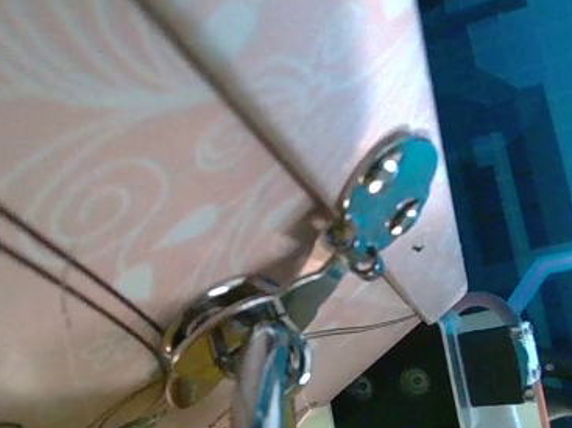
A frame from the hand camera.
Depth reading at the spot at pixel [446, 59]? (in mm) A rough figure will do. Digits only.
704
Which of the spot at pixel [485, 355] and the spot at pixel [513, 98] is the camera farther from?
spot at pixel [513, 98]
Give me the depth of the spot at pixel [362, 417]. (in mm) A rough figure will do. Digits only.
175
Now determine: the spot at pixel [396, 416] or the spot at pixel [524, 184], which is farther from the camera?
spot at pixel [524, 184]
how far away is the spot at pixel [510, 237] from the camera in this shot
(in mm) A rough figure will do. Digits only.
661
